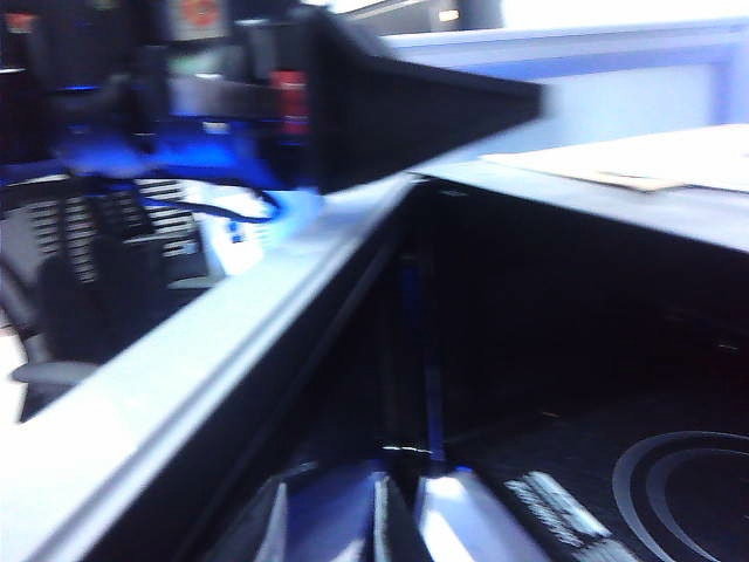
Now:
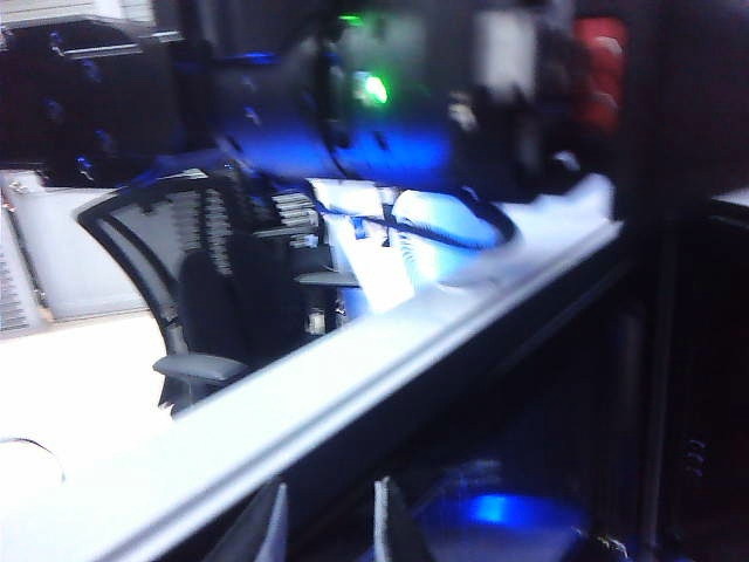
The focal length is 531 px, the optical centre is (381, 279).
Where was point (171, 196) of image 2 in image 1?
[27, 201]
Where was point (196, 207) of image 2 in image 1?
[55, 213]
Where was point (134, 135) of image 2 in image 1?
out of view
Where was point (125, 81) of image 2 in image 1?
out of view
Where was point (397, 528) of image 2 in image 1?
on the gripper
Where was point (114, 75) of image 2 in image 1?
out of view
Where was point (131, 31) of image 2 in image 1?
out of view
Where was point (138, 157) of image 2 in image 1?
out of view
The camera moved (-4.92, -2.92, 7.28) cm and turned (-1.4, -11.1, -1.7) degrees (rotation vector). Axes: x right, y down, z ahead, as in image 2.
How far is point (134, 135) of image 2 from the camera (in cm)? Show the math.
In image 1: out of view, so can't triangulate
Depth by eye ≈ 17.2 cm
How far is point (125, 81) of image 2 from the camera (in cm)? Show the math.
In image 1: out of view, so can't triangulate
Depth by eye ≈ 16.6 cm
